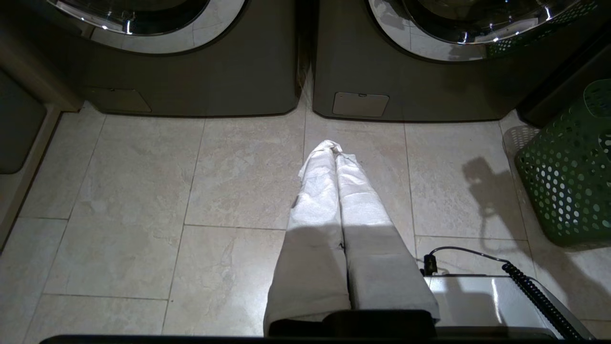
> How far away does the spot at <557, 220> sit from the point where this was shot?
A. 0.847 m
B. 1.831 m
A
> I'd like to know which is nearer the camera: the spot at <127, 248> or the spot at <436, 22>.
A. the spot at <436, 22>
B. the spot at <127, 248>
A
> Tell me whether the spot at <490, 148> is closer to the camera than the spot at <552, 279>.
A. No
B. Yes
A
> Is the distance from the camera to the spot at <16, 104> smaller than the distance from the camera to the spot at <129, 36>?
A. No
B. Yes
A
